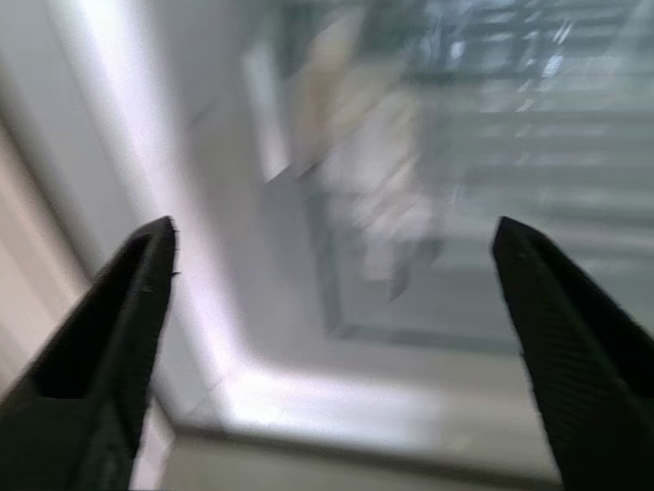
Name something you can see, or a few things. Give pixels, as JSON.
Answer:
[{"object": "blurred fridge drawer", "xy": [553, 155]}]

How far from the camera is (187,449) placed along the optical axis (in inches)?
9.99

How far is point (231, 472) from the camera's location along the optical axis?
24.3 centimetres

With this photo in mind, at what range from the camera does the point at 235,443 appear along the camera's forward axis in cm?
25.3

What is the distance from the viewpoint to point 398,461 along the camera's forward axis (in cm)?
24.1

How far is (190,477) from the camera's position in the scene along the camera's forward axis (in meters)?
0.245
